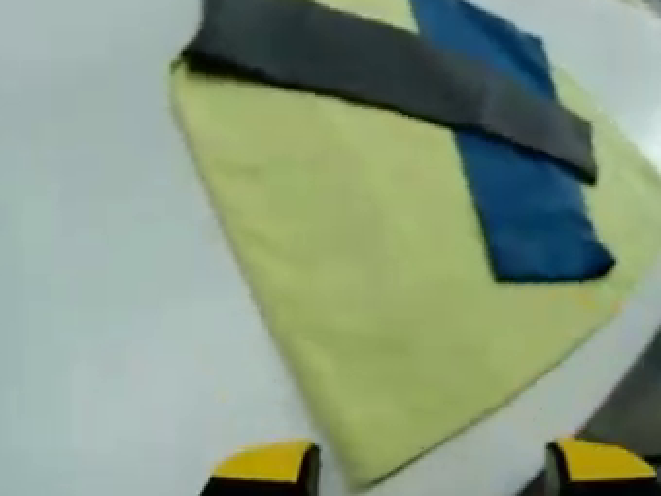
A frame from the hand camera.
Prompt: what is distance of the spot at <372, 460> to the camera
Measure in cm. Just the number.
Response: 11

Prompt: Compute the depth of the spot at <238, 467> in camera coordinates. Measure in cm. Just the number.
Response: 9

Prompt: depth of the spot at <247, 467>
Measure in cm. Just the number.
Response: 9

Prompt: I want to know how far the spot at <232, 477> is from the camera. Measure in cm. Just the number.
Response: 8

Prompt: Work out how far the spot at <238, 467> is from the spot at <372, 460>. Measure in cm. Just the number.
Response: 5

